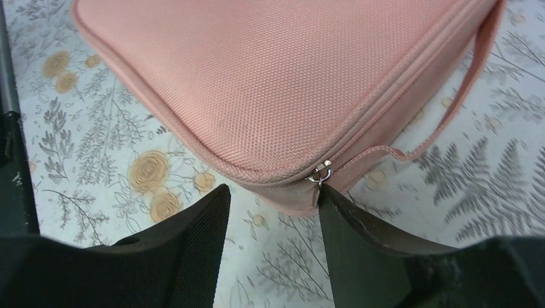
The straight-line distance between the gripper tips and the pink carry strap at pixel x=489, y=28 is 22.0 centimetres.
